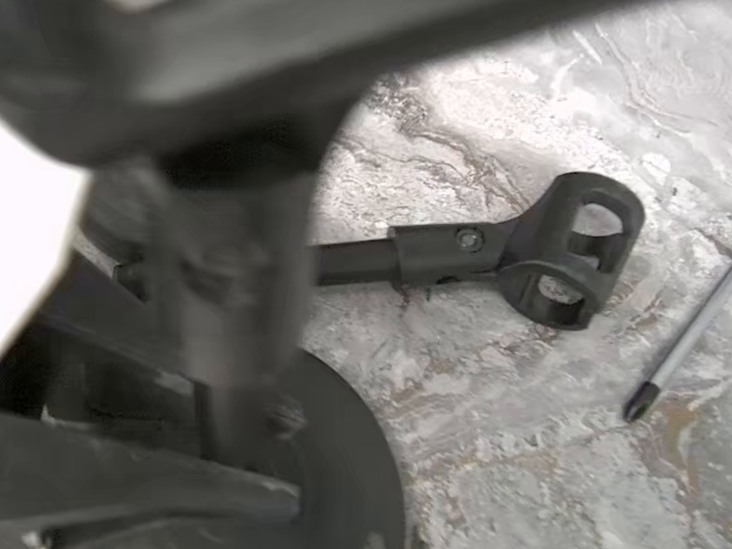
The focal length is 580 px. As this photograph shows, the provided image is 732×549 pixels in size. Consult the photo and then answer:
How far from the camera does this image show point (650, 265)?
11.19 inches

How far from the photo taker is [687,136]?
12.84 inches

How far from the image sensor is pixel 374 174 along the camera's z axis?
0.29 m

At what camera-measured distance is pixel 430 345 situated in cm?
24.7

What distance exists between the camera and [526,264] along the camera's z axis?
0.24 metres

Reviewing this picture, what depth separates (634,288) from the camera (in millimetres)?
277

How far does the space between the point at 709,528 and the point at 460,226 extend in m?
0.12

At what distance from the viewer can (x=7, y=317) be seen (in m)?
0.07

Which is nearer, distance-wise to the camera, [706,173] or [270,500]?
[270,500]

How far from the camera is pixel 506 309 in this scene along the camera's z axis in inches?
10.33

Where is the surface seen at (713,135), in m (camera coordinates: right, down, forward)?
(0.156, -0.062, 0.328)

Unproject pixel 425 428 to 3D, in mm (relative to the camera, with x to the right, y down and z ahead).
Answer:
(19, 53, 230)

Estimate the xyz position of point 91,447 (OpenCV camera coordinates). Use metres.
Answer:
(-0.058, 0.034, 0.113)

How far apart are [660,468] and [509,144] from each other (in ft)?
0.47

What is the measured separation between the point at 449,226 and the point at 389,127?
79mm

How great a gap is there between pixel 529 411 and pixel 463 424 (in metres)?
0.03

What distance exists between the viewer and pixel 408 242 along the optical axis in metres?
0.24

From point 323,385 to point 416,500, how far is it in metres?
0.05

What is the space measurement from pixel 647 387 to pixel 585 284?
0.05m
